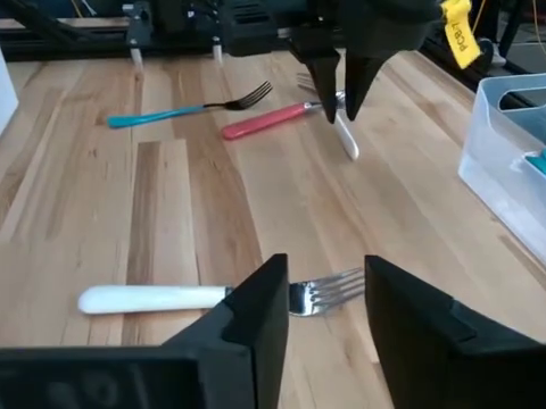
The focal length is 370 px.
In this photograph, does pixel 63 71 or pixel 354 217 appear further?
pixel 63 71

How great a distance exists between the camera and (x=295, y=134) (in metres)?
0.375

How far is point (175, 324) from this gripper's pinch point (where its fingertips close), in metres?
0.140

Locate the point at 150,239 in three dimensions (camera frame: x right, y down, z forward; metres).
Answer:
(-0.086, 0.025, 0.266)

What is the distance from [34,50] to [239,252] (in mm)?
431

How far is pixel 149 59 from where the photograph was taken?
0.513 meters

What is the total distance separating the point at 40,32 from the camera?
0.480m

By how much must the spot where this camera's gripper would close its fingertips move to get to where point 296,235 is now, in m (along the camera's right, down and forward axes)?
(0.000, 0.004, 0.162)

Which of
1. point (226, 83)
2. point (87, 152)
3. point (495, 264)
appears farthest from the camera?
point (226, 83)

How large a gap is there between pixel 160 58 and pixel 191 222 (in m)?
0.335

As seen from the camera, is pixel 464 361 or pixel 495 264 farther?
pixel 495 264

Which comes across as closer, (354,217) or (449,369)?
(449,369)

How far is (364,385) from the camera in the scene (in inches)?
7.45

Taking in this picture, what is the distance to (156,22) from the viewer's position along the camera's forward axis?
1.656ft

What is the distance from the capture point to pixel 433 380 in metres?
0.061

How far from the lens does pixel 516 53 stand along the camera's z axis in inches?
118.68

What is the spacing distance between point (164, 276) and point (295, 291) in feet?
0.278

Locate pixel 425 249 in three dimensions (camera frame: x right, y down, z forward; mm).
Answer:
(111, 33, 260)

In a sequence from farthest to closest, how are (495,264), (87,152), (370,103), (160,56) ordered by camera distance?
(160,56) > (370,103) > (87,152) > (495,264)

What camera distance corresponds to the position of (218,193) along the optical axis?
0.999 feet

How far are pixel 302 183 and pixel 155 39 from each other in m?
0.330

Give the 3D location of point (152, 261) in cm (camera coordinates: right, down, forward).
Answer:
(-7.9, 3.8, 25.0)

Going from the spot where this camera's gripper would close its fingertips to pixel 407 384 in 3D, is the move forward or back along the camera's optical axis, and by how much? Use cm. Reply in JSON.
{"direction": "back", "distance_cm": 3.6}

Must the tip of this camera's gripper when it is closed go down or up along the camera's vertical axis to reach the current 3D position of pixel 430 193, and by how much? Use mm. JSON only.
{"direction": "up", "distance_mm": 28}

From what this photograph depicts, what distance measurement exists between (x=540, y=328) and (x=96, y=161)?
1.178ft

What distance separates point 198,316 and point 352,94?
215mm

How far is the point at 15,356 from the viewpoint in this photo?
36mm
